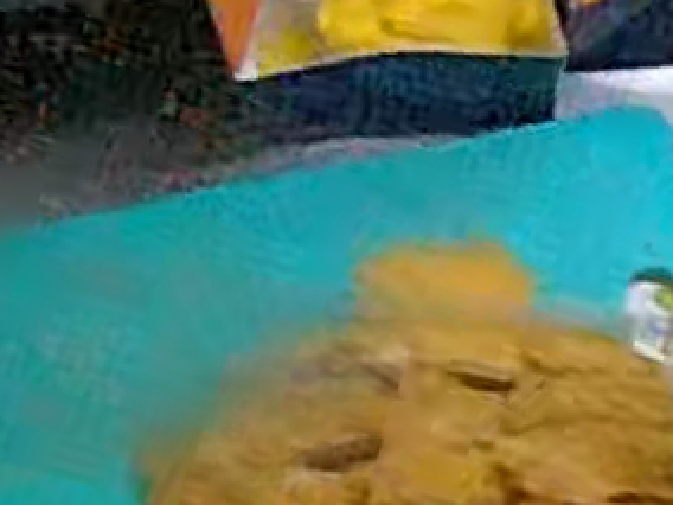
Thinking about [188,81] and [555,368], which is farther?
[188,81]

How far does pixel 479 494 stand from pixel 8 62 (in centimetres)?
22.1

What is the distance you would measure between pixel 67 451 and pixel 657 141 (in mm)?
227

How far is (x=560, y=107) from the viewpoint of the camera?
59.3 cm

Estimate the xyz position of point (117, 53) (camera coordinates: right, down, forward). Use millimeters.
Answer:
(-76, -69, 579)

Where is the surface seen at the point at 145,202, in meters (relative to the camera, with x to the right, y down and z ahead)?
(-0.066, -0.017, 0.575)

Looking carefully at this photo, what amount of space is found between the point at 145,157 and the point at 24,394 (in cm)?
9.3

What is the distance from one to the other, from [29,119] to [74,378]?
92 millimetres

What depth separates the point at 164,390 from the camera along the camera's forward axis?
0.555 m

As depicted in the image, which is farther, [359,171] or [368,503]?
[359,171]

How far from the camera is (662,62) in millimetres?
582

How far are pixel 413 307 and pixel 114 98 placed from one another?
0.440 feet

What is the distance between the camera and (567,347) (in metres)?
0.527

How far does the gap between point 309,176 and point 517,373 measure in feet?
0.352

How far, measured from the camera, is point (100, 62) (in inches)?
22.80

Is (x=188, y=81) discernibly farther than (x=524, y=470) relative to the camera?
Yes

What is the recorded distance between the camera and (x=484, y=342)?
0.527 metres

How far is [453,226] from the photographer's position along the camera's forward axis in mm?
571

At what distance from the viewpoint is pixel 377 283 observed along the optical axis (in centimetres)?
53.6

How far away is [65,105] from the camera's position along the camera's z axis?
1.900 feet

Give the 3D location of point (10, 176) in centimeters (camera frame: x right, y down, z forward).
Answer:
(-11.3, -2.6, 57.8)
